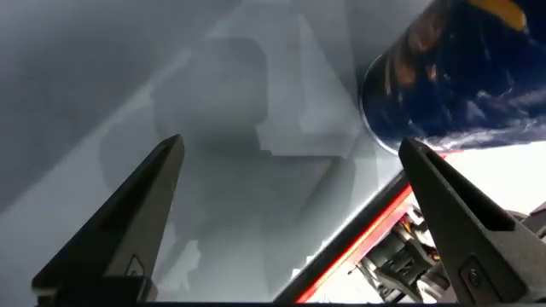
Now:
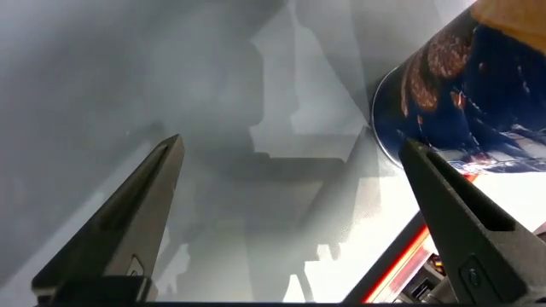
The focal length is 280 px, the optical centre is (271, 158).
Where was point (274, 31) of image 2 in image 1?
out of view
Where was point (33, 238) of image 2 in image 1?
[68, 142]
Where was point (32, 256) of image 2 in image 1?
[67, 158]
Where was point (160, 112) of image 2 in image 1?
[193, 32]
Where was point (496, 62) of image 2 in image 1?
on the gripper
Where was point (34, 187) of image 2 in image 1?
[71, 95]
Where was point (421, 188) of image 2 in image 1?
on the gripper
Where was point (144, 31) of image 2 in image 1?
out of view
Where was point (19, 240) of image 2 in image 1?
[55, 142]
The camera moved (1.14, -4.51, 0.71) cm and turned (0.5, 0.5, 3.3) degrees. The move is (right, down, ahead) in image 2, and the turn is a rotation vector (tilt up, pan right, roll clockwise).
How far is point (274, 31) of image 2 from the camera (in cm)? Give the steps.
Same point in image 1: out of view, so can't triangulate
Depth by eye ≈ 16.6 cm
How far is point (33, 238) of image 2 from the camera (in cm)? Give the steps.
Same point in image 1: (68, 142)
Lens distortion: small
Corrected for the turn = (68, 142) rotated by (-0.5, -0.5, -3.3) degrees = (64, 156)
Parallax in y = 156 − 238 = -82 px
Pixels from centre = 156 − 158 = -2 px
Depth = (focal length × move down − pixels from centre × move ahead) ÷ parallax = (280 × (-4.51) − (-2) × 0.71) ÷ (-82) = (-1262.8 − (-1.42)) ÷ (-82) = -1261.38 ÷ (-82) = 15.4 cm
